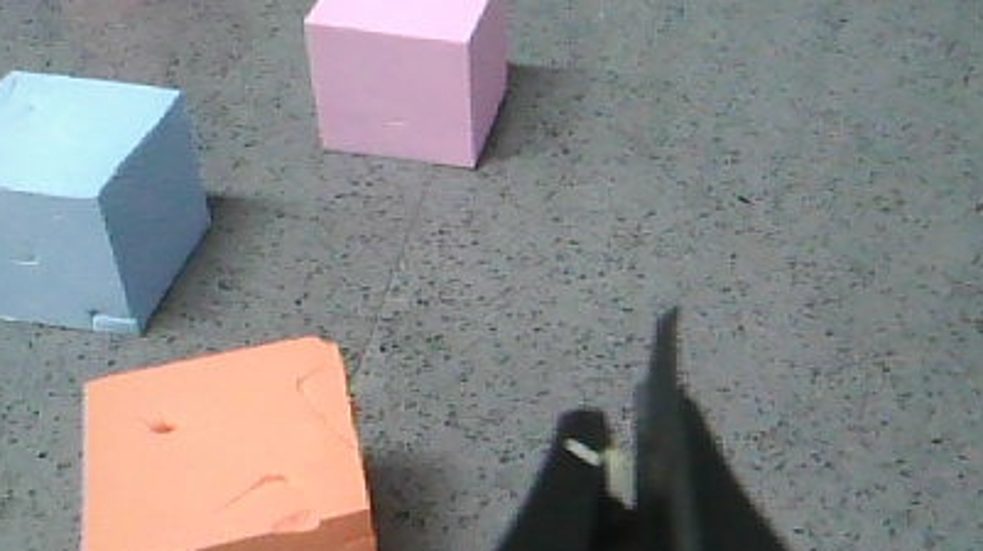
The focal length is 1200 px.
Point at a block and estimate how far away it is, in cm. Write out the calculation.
Pixel: (64, 209)
Edges: (45, 321), (76, 78)
Span in pixels = √((76 - 45)² + (321 - 78)²) = 245 px
Physical span ≈ 8.2 cm
Depth = focal length · physical span / span in pixels = 1200 · 8.2 / 245 = 40.2 cm
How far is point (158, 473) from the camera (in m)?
0.29
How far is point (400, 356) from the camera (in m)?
0.40
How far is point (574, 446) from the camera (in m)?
0.10
